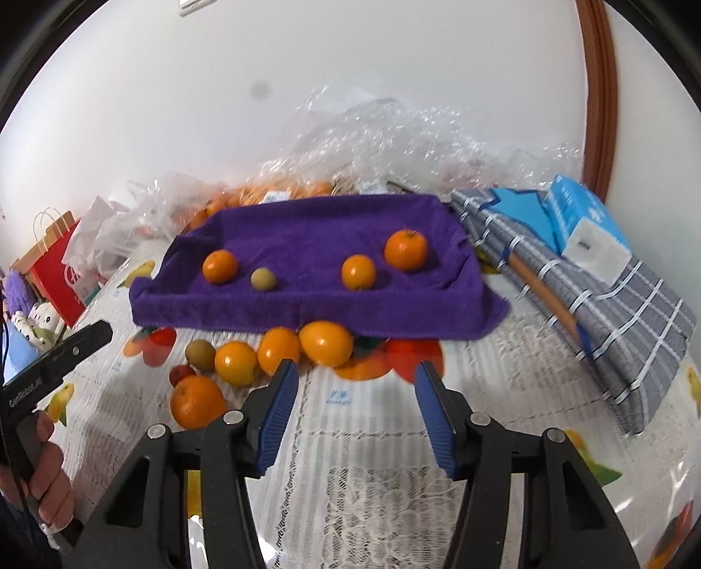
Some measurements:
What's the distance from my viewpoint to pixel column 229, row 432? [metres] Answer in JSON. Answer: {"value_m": 0.07}
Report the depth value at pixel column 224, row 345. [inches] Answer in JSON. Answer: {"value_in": 7}
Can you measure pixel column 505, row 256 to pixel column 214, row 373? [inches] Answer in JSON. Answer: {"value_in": 11}
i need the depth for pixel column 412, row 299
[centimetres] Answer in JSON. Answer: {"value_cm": 19}
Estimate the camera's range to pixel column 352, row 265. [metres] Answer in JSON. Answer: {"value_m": 0.24}
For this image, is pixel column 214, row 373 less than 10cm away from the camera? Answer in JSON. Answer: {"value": false}
